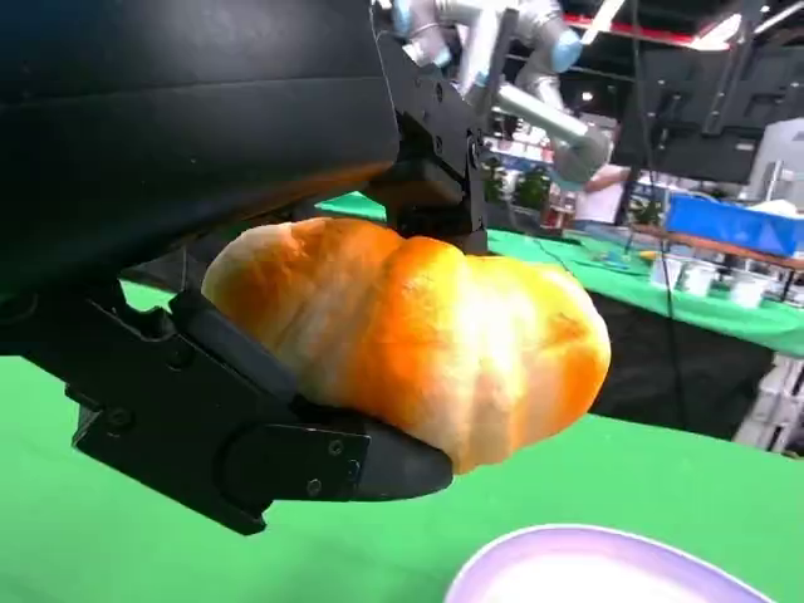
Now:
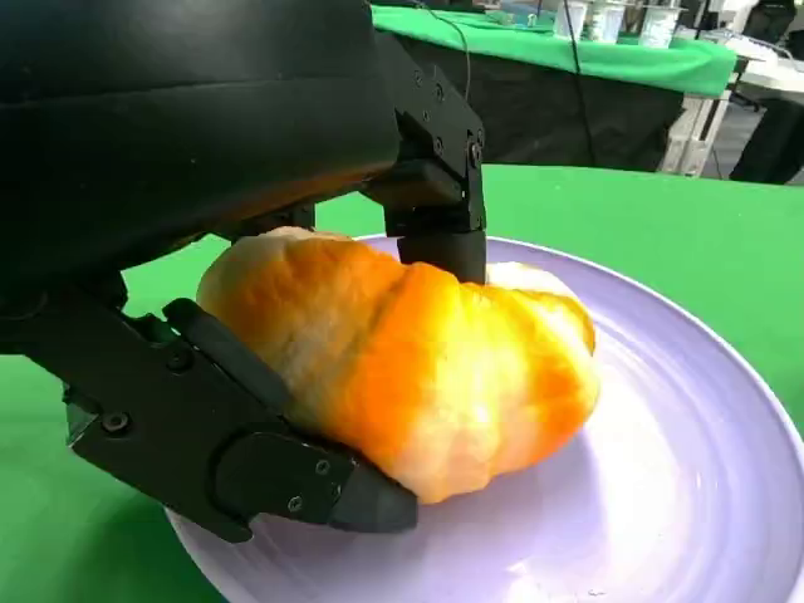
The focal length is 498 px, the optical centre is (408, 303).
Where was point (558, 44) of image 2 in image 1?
[654, 291]
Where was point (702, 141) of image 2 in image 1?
[794, 397]
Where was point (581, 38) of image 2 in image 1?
[674, 288]
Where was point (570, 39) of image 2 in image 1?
[666, 288]
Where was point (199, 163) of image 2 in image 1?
on the gripper
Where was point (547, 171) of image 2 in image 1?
[665, 436]
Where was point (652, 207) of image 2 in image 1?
[781, 502]
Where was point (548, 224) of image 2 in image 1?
[685, 510]
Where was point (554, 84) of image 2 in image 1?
[647, 324]
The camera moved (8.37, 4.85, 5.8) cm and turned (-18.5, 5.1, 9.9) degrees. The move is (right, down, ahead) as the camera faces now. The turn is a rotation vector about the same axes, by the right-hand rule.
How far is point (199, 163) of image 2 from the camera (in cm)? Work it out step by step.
Same point in image 1: it moves with the camera, so can't triangulate
Estimated depth: about 6.1 cm
